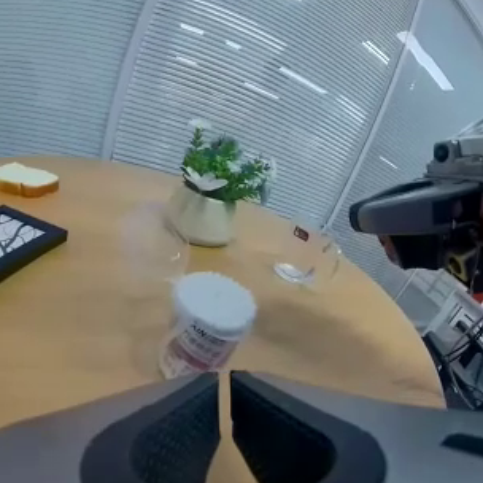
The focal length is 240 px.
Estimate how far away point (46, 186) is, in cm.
35.7
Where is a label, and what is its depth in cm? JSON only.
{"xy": [197, 350], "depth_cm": 13.8}
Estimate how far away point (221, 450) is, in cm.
12.5
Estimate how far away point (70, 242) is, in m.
0.269
